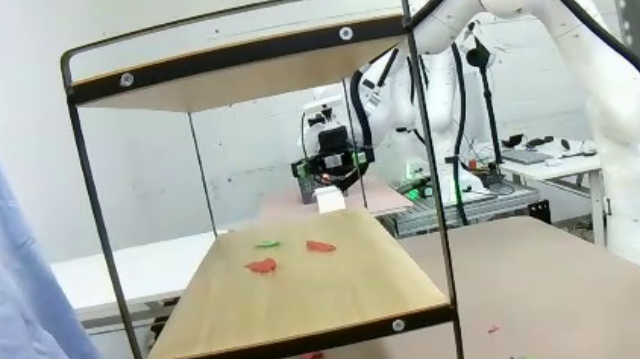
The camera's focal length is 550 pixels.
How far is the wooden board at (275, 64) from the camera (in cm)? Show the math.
True size ≈ 19.3 cm
Edges: (83, 104), (400, 39)
Size in the image = sqrt((400 - 83)^2 + (104 - 39)^2) = 324 px
Distance = focal length * true size / size in the image = 550 * 19.3 / 324 = 32.8 cm
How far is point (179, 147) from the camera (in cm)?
354.0
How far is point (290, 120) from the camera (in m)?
3.600
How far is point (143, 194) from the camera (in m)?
3.604
